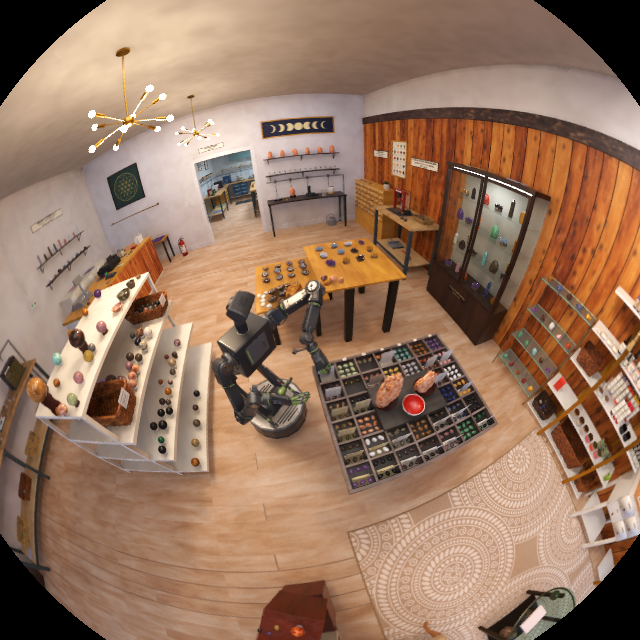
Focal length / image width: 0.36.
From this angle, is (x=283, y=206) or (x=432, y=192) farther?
(x=283, y=206)

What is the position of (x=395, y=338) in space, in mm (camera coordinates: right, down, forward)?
(878, 215, 2594)

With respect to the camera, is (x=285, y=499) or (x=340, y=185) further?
(x=340, y=185)

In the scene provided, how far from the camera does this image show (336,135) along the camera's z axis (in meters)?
4.108

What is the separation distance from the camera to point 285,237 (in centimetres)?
496.6

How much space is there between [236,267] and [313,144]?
10.765ft

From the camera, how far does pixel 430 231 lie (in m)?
3.265

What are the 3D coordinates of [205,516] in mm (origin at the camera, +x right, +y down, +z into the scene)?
(-942, 1616, 1252)

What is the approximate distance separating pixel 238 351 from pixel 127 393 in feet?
2.845

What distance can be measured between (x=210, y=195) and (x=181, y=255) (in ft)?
9.842

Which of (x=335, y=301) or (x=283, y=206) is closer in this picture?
(x=335, y=301)

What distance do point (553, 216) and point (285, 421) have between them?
3051 millimetres

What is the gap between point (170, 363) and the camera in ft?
5.771

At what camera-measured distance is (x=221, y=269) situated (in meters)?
4.110

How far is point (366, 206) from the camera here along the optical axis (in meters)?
4.652

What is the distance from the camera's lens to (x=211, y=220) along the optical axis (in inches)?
273.42

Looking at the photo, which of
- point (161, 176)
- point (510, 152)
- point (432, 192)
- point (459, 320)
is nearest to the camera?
point (510, 152)

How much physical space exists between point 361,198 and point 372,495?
5378 millimetres

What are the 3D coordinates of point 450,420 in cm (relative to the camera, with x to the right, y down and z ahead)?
(70.6, 54.4, 103.5)

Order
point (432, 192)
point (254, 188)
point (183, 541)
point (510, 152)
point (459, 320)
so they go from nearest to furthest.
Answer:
point (183, 541), point (510, 152), point (459, 320), point (432, 192), point (254, 188)

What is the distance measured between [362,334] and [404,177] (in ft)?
9.793

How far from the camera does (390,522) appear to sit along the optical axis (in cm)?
121.5

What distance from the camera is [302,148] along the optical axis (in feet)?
13.743
